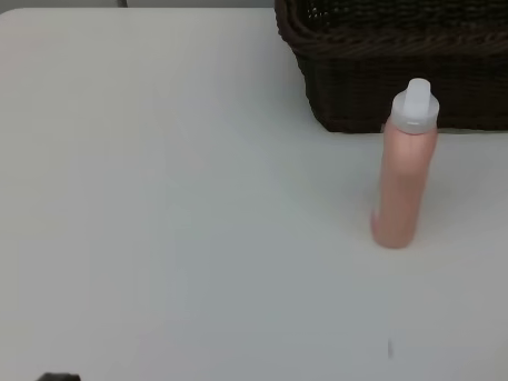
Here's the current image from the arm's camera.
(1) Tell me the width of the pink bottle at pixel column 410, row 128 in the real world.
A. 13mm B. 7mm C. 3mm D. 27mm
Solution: D. 27mm
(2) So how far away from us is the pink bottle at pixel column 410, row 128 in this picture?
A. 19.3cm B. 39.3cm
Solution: B. 39.3cm
